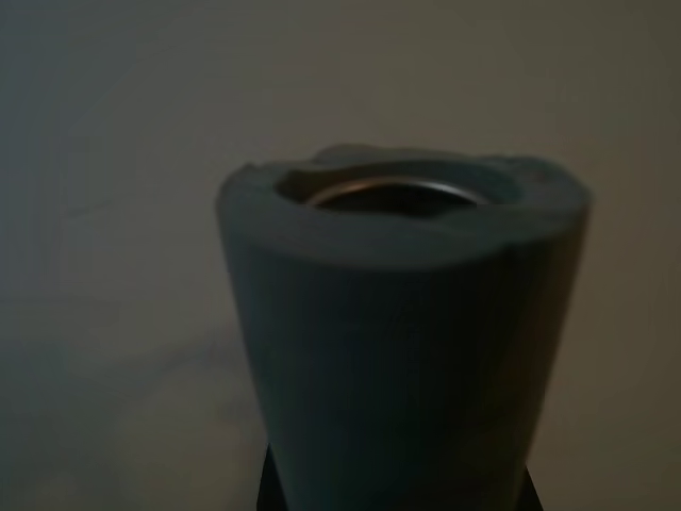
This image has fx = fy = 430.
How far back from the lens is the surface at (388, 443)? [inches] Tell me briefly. The depth of the surface at (388, 443) is 3.2 inches.
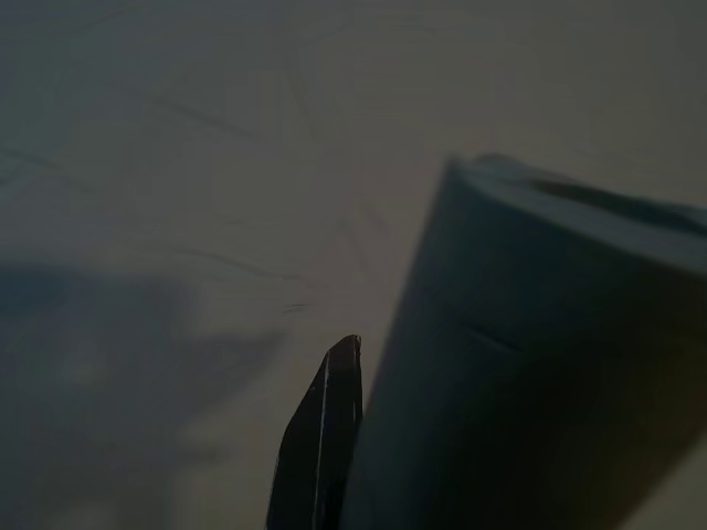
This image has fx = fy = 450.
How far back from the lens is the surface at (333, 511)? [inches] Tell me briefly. The depth of the surface at (333, 511) is 2.6 inches.
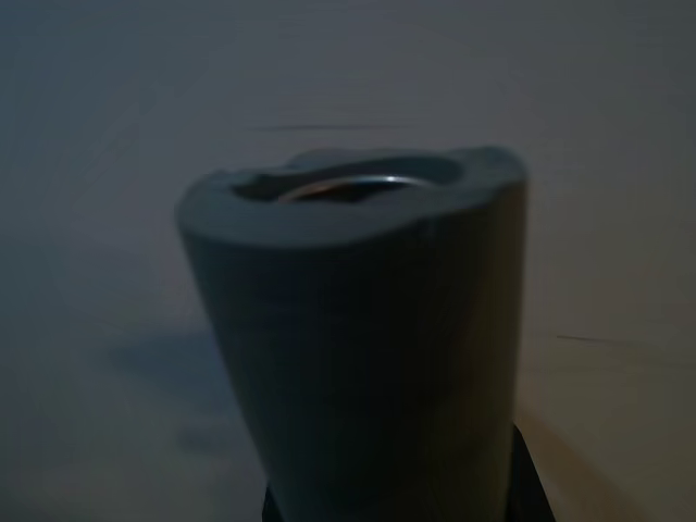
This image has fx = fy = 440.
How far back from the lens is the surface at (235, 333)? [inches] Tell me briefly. The depth of the surface at (235, 333) is 3.7 inches.
